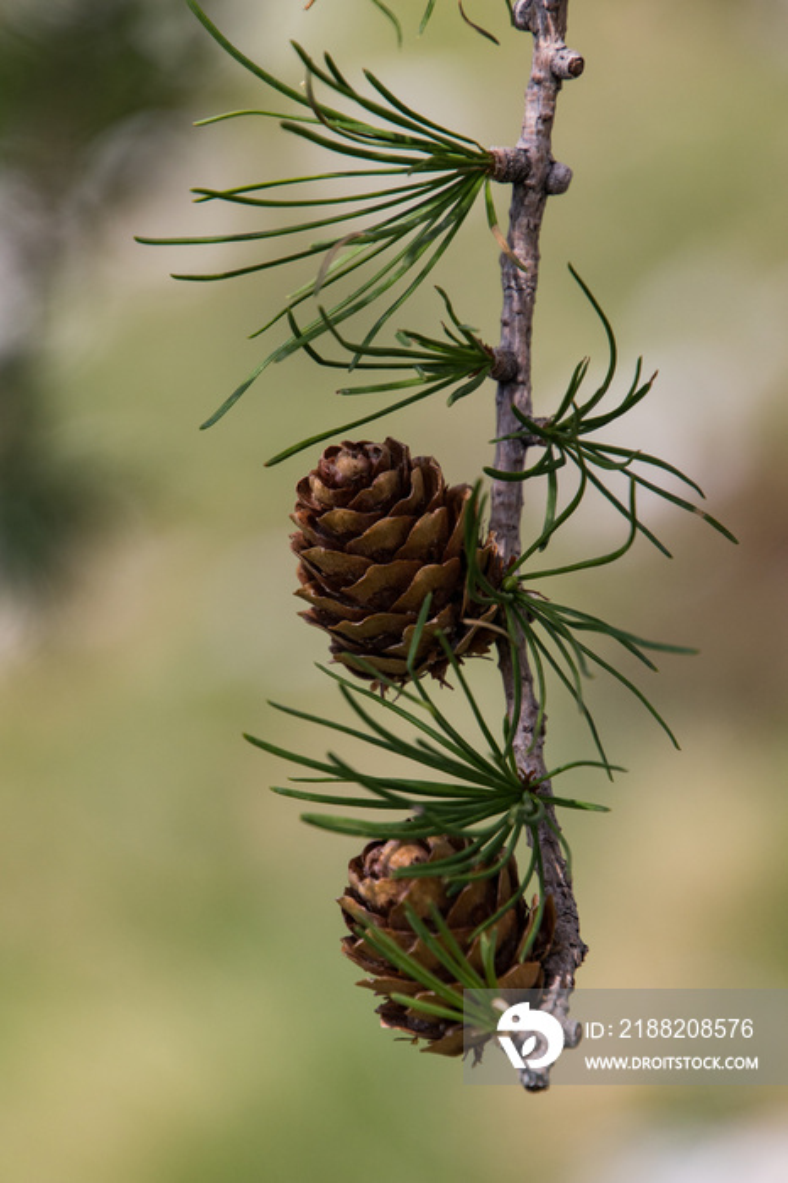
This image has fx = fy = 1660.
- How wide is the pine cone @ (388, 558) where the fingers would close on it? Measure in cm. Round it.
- 2 cm
